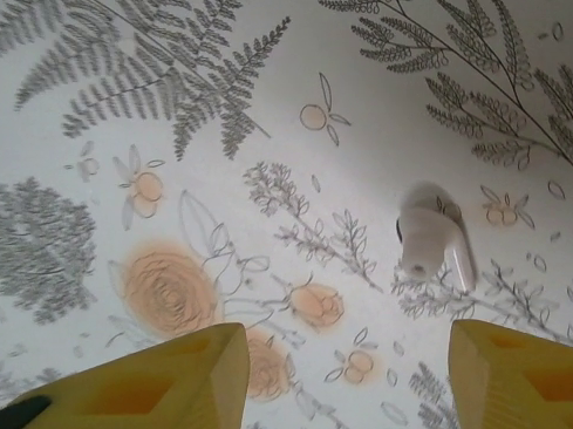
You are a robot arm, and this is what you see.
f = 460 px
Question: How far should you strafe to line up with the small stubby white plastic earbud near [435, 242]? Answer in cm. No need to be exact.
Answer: 3 cm right, roughly.

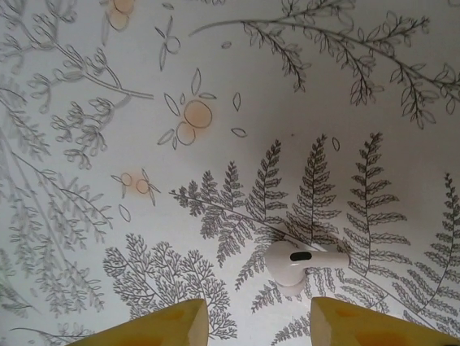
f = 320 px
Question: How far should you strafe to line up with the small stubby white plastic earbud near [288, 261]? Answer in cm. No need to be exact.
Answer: 1 cm right, roughly.

